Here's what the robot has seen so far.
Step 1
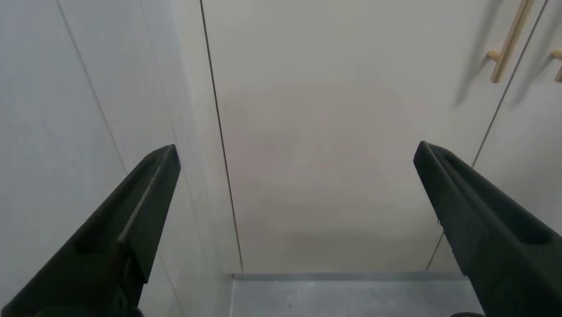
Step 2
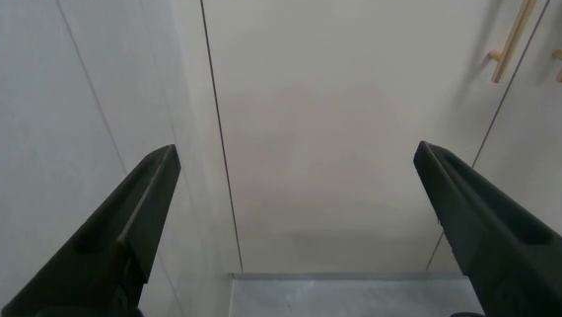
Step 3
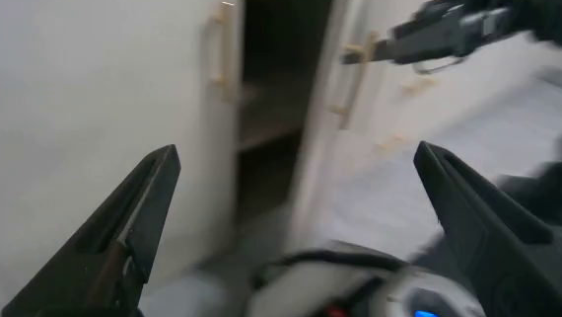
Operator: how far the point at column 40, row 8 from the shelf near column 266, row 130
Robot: 41.1 cm
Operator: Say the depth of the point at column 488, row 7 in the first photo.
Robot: 36.0 cm
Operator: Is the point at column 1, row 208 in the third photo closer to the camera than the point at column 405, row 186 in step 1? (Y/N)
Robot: Y
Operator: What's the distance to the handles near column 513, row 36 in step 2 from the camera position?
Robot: 36.0 cm
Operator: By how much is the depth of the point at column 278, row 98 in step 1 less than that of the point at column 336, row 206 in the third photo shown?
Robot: 60.1 cm
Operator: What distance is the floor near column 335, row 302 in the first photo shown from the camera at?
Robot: 69.9 cm
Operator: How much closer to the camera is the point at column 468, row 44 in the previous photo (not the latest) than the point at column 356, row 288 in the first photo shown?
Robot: 33.6 cm
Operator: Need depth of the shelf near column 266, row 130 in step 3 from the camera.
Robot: 64.2 cm
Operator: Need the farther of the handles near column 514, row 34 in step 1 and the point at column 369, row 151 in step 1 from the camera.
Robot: the point at column 369, row 151 in step 1
